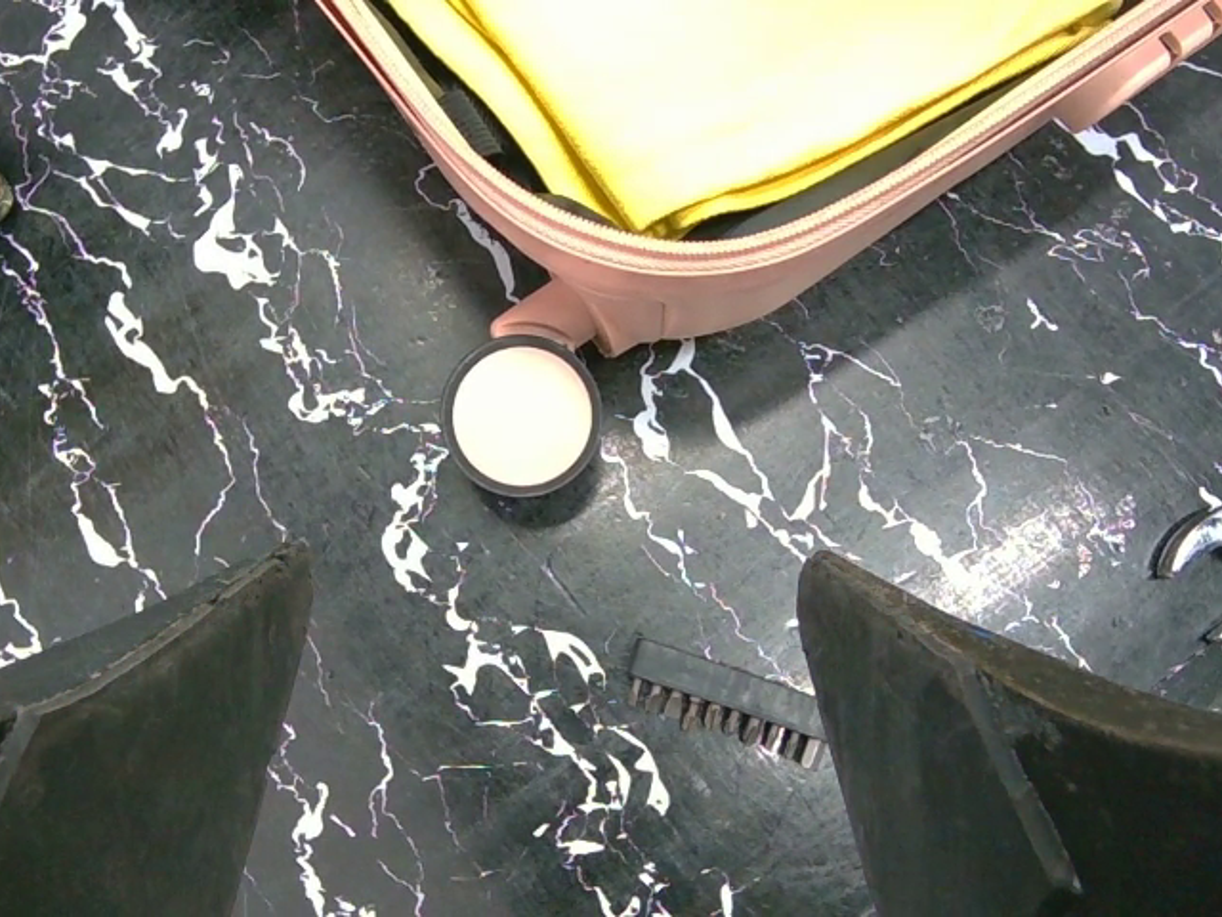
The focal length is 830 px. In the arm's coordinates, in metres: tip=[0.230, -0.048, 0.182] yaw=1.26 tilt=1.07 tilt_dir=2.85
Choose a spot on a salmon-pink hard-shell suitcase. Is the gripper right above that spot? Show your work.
Salmon-pink hard-shell suitcase: at (636, 287)
Spot straight below the gripper: (574, 598)
Offset right in the image ≈ 0.020 m
Offset up in the image ≈ 0.081 m
Image right, in the arm's axes = (cos(yaw), sin(yaw)) = (cos(1.26), sin(1.26)) = (0.306, 0.952)
Image up, in the arm's axes = (-sin(yaw), cos(yaw)) = (-0.952, 0.306)
Move = offset right * image right + offset up * image up = 0.020 * (0.306, 0.952) + 0.081 * (-0.952, 0.306) = (-0.071, 0.044) m
New position = tip + move = (0.230, -0.048) + (-0.071, 0.044) = (0.159, -0.004) m
Distance to move = sqrt((-0.071)^2 + 0.044^2) = 0.084 m
Lined up (within 0.02 m)? 0.084 >= 0.02, so no
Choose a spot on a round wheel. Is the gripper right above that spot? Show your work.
Round wheel: at (520, 392)
Spot straight below the gripper: (574, 598)
Offset right in the image ≈ -0.016 m
Offset up in the image ≈ 0.065 m
Image right, in the arm's axes = (cos(yaw), sin(yaw)) = (cos(1.26), sin(1.26)) = (0.306, 0.952)
Image up, in the arm's axes = (-sin(yaw), cos(yaw)) = (-0.952, 0.306)
Move = offset right * image right + offset up * image up = -0.016 * (0.306, 0.952) + 0.065 * (-0.952, 0.306) = (-0.067, 0.005) m
New position = tip + move = (0.230, -0.048) + (-0.067, 0.005) = (0.163, -0.043) m
Distance to move = sqrt((-0.067)^2 + 0.005^2) = 0.067 m
Lined up (within 0.02 m)? 0.067 >= 0.02, so no
